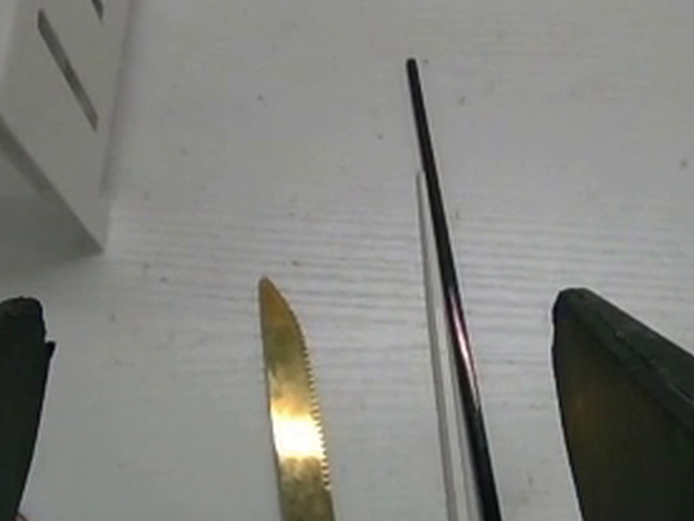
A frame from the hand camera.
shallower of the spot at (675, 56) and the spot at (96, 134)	The spot at (96, 134).
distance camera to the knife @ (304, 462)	329 mm.
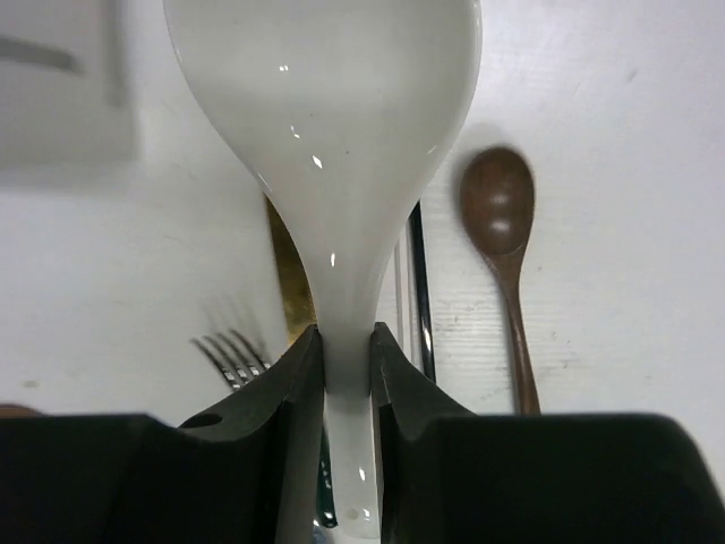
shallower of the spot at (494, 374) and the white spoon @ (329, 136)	The white spoon @ (329, 136).
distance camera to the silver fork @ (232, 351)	226 mm.
